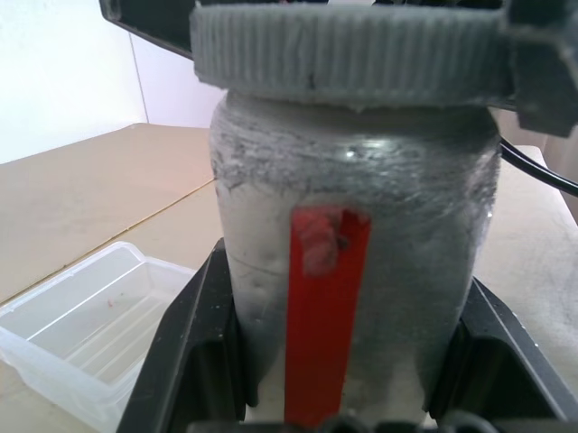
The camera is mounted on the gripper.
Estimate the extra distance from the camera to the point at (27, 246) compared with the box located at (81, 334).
110 millimeters.
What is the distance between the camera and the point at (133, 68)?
819 millimeters.
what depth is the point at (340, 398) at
62 millimeters.
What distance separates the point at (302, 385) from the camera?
60 millimeters.
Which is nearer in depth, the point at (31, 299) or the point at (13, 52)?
The point at (31, 299).
